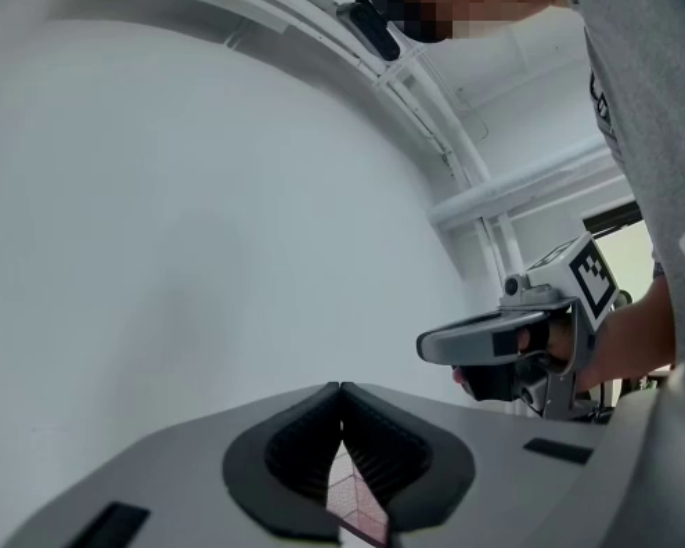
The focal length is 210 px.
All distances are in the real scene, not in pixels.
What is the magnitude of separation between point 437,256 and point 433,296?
1.006 ft

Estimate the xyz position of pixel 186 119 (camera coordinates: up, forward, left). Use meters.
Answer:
(0.460, 0.444, 0.453)

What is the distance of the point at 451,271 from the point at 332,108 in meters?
1.263

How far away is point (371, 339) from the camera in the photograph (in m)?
0.705

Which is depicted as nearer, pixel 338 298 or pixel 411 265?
pixel 338 298

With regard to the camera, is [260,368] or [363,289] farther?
[363,289]

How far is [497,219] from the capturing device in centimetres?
131.2

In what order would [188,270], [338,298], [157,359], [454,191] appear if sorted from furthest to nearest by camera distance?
[454,191] → [338,298] → [188,270] → [157,359]

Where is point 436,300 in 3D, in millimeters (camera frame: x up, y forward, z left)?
(-150, 1115, -529)

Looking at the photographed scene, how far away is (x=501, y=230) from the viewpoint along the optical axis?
4.268 ft

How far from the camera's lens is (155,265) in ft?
1.117

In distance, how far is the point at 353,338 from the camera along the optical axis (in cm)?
65.1

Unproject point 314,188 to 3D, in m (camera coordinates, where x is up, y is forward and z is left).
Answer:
(0.298, 0.698, 0.095)

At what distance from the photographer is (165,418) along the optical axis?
0.270 metres

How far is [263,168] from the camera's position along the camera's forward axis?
1.895 feet

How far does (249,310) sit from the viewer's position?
454 millimetres

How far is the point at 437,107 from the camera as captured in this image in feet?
3.521

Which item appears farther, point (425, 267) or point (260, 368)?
point (425, 267)

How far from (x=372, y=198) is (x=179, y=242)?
0.787m

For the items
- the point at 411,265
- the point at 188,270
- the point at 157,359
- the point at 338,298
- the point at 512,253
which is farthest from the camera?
the point at 512,253

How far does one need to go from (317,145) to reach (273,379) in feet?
2.732

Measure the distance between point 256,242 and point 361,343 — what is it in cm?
45.3

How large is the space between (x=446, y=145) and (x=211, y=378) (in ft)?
6.009
